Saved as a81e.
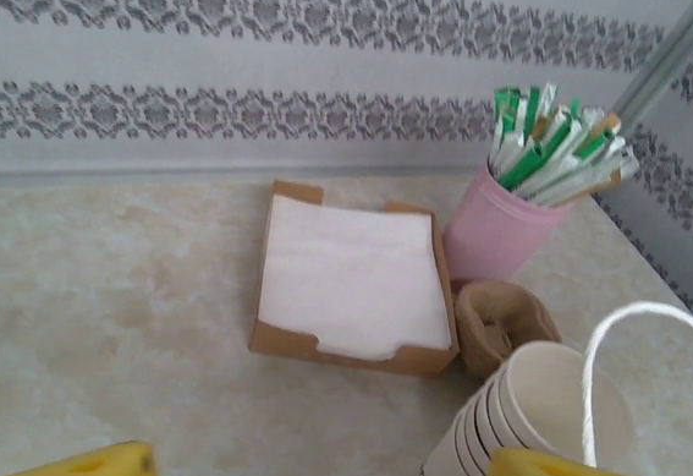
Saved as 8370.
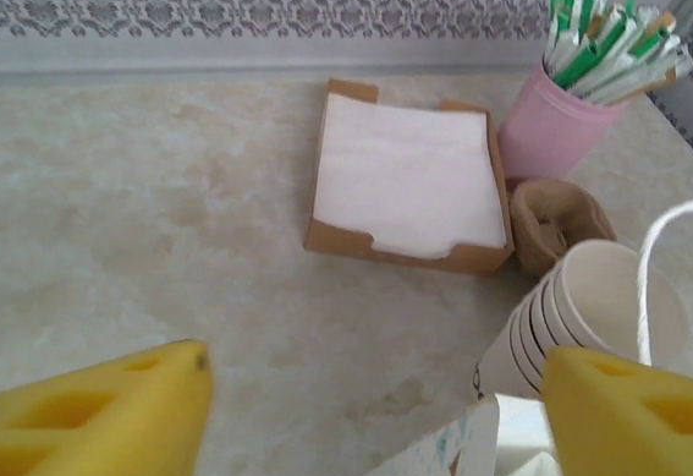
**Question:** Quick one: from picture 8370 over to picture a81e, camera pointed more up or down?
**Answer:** up

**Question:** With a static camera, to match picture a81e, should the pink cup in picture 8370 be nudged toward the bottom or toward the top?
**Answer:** toward the bottom

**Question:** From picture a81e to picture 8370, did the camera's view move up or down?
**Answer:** down

